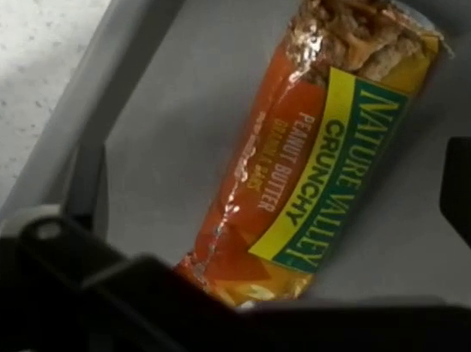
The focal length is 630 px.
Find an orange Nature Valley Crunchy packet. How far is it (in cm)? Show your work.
Pixel: (355, 53)
Edge pixels: (247, 122), (368, 173)
Size in pixels = sqrt((368 - 247)^2 + (173 - 122)^2) = 131 px
Actual size: about 4.0 cm
Depth = focal length * actual size / size in pixels = 630 * 4.0 / 131 = 19.2 cm
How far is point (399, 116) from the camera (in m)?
0.188
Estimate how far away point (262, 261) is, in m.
0.204
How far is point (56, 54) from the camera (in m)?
0.221
